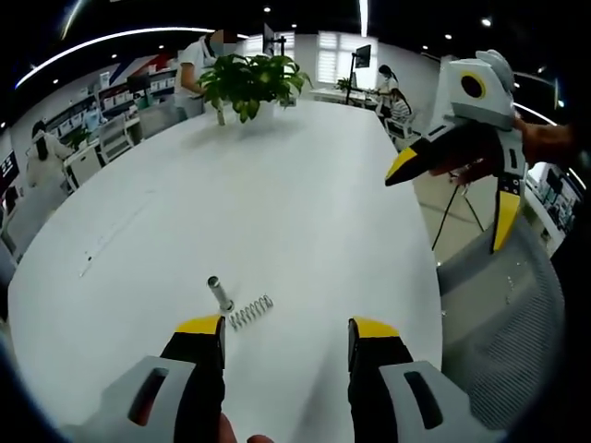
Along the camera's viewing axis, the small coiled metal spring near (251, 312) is 0.20 m out.
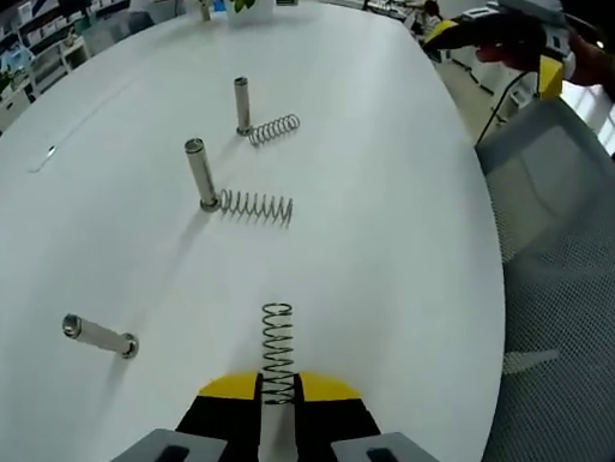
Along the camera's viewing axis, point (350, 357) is 0.14 m out.
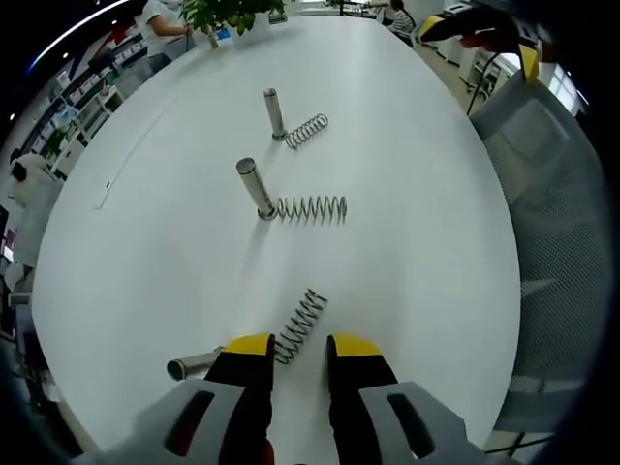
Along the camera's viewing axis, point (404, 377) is 0.11 m out.
